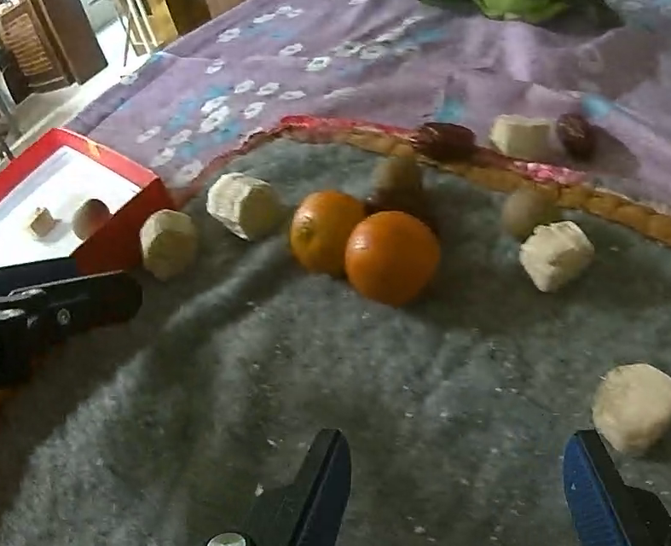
How much farther pixel <187, 108> is than pixel <309, 170> from the camera: 5.3 inches.
How much farther pixel <194, 6> is than pixel <500, 414> from the camera: 74.3 inches.
How much farther pixel <151, 103> is than pixel <665, 31> from the camera: 5.2 inches.
The distance from pixel <500, 414> to pixel <668, 387> is 2.1 inches.
Pixel <668, 387> appears at a camera distance of 5.1 inches.
